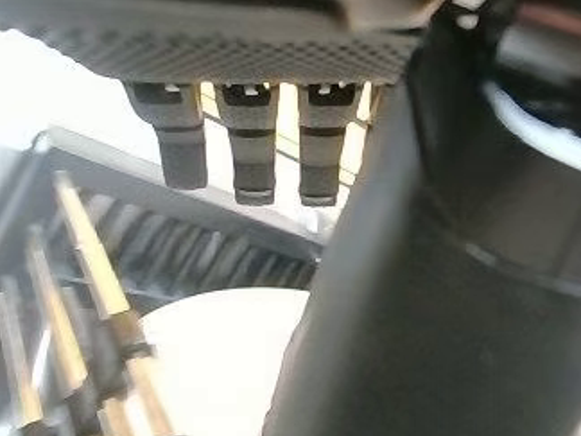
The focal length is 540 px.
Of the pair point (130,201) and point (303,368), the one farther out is point (130,201).
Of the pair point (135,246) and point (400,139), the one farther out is point (135,246).
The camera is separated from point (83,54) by 68mm.
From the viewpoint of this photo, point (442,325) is 61mm away.
